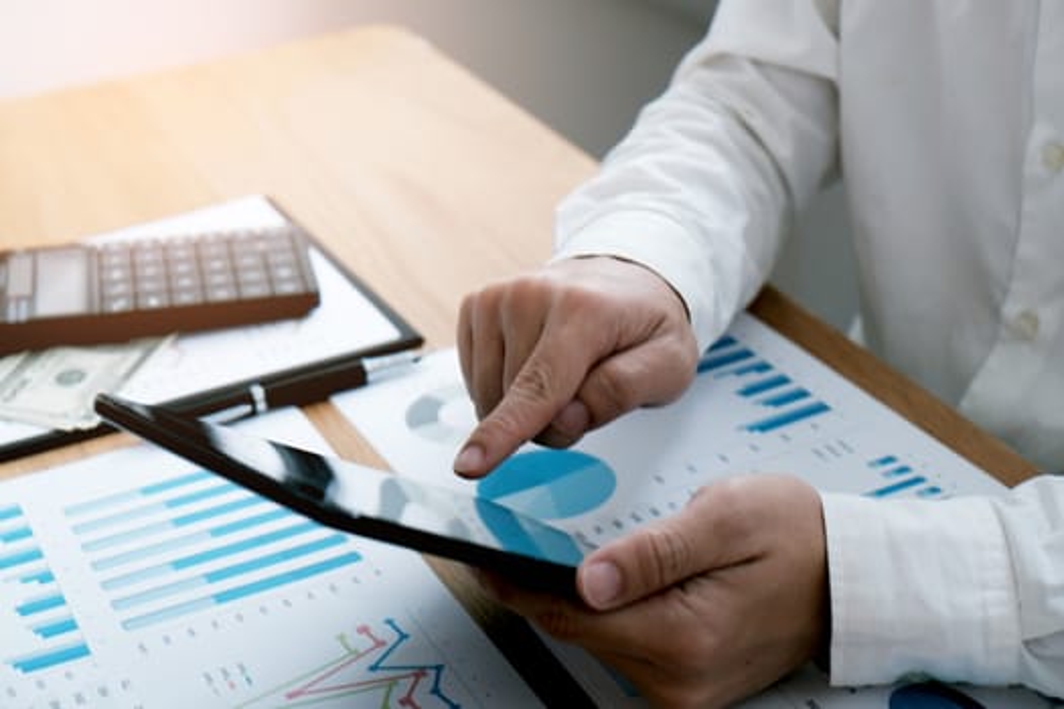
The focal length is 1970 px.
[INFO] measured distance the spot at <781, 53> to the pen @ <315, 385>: 0.339 m
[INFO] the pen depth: 0.997 m
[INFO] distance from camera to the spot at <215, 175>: 1.233 m
